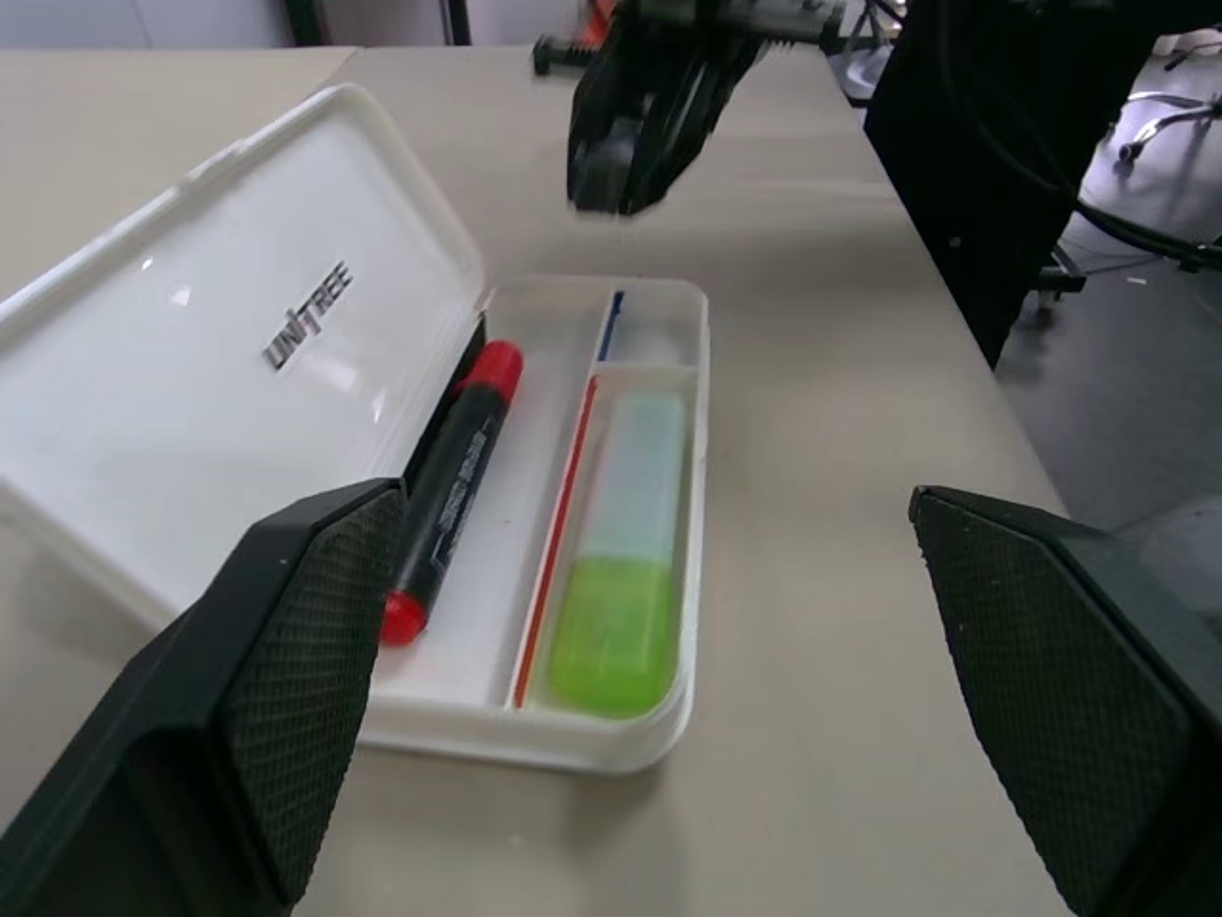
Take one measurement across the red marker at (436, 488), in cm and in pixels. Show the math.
Actual size ≈ 1.4 cm
Endpoints: (418, 481), (470, 501)
Size in the image = √((470 − 418)² + (501 − 481)²) = 56 px
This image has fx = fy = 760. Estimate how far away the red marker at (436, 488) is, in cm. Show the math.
Depth = focal length × actual size / size in the image = 760 × 1.4 / 56 = 19.0 cm
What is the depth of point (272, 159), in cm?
20.3
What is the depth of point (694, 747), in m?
0.157
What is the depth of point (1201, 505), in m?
0.354
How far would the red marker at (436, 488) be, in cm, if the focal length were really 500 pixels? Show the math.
Depth = focal length × actual size / size in the image = 500 × 1.4 / 56 = 12.5 cm
